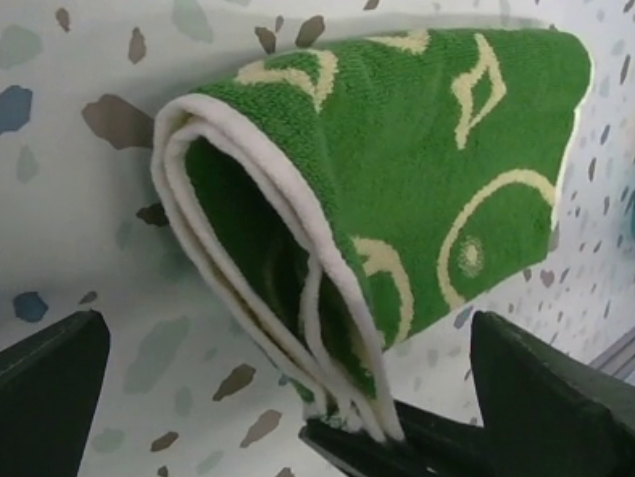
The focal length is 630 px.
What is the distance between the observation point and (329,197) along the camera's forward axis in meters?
0.148

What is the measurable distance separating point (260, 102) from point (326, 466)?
20.1 cm

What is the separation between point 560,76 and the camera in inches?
11.34

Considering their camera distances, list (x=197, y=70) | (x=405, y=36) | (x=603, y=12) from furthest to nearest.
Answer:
(x=603, y=12), (x=405, y=36), (x=197, y=70)

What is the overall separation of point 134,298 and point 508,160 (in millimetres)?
179

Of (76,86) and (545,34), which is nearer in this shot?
(76,86)

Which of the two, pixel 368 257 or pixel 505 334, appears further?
pixel 368 257

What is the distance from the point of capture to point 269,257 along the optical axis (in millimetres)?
166

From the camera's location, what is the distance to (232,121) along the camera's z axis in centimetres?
13.6

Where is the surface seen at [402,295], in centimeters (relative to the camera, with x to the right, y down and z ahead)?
(3.3, 2.2, 24.8)

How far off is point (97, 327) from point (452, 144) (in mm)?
154

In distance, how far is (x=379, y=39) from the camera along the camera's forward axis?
0.198 metres

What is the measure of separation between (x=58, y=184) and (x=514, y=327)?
0.365 ft

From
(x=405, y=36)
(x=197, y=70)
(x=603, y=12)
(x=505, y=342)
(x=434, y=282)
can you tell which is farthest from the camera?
(x=603, y=12)

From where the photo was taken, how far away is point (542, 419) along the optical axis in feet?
0.340

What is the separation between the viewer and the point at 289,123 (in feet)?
0.478

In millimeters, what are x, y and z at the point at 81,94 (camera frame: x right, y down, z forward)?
(-57, -35, 150)

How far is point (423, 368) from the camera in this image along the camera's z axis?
334mm

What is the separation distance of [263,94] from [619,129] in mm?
391

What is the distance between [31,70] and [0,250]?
0.043 m

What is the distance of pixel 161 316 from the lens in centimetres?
19.1

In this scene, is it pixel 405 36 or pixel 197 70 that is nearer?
pixel 197 70

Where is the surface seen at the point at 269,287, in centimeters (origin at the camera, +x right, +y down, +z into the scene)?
(-1.2, 1.3, 16.5)
